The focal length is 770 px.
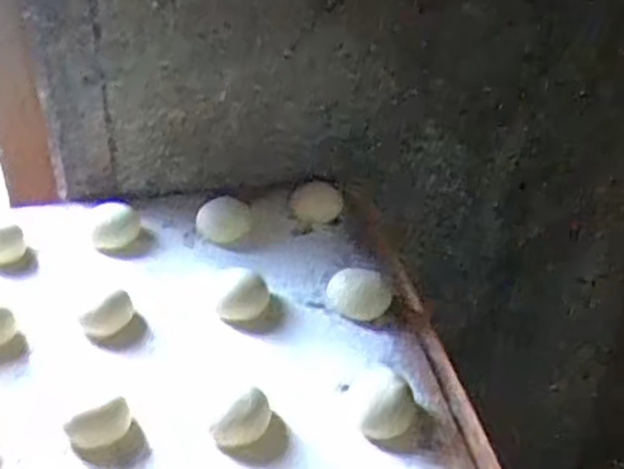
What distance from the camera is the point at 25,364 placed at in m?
0.54

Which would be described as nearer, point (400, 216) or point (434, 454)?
point (434, 454)

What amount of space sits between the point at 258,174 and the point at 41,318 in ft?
0.85

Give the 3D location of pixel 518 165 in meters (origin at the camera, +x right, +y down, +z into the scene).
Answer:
(0.201, -0.067, 0.751)

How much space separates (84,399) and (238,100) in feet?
1.00

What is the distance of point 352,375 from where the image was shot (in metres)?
0.53

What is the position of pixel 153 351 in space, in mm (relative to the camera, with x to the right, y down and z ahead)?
(-113, 84, 550)

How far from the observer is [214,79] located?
676 mm

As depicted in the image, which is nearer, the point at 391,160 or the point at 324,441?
the point at 324,441

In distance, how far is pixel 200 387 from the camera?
0.53 meters

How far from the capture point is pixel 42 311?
582mm

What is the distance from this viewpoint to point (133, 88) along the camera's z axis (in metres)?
0.67

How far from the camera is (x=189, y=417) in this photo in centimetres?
50.2

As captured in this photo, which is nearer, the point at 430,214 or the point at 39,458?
the point at 39,458

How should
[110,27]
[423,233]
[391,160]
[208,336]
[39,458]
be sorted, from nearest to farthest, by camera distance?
[39,458] < [208,336] < [110,27] < [391,160] < [423,233]

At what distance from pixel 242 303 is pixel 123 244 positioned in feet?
0.44

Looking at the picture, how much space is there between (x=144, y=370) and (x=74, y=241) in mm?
164

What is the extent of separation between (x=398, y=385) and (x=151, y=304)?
20.5cm

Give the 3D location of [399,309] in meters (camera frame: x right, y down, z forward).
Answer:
(0.067, 0.058, 0.590)

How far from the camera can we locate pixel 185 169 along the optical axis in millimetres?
736

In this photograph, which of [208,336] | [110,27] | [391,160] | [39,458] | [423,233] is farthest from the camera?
[423,233]

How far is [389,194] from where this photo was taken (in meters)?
0.78

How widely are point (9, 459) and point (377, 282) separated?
0.28 metres
